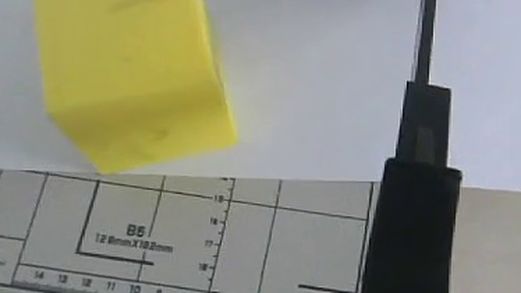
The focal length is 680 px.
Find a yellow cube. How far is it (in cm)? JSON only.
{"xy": [134, 94], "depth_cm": 24.9}
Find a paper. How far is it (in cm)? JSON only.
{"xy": [316, 48], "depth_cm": 32.4}
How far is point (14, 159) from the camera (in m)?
0.306
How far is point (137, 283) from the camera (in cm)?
28.6
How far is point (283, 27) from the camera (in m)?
0.328
